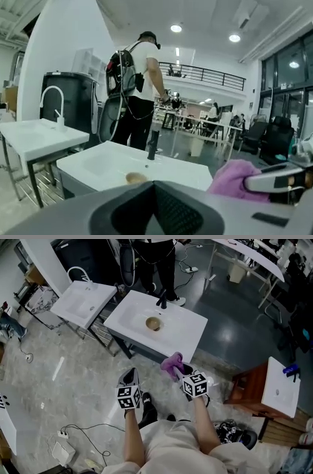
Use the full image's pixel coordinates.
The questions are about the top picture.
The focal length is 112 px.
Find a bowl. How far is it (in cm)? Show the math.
Pixel: (134, 178)
Edge pixels: (125, 178), (147, 178)
Size in pixels = 147 - 125 = 22 px
Physical size ~ 8.8 cm
Depth = focal length * physical size / size in pixels = 112 * 8.8 / 22 = 44.8 cm
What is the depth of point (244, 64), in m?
4.278
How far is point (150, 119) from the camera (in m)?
1.076
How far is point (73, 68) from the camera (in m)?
1.823
